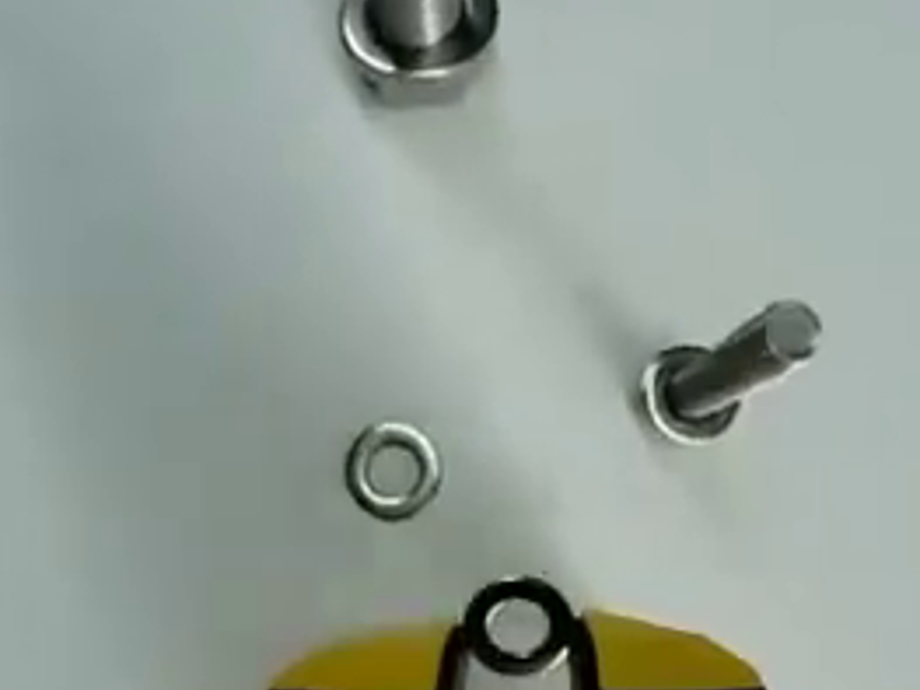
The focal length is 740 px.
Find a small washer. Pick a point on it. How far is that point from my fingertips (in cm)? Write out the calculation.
Where the fingertips would meet: pixel (538, 598), depth ≈ 12.8 cm
Small washer: pixel (386, 436), depth ≈ 15.1 cm
Forward = object depth - fingertip depth = 15.1 - 12.8 = 2.3 cm
Right of the fingertips ≈ -3.0 cm
Down from the fingertips ≈ -2.6 cm
Straight-line distance = √(forward² + right² + down²) = √(2.3² + (-3.0)² + (-2.6)²) = 4.6 cm
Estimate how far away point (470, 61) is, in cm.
15.9
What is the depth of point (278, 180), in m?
0.168
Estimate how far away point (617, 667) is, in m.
0.091
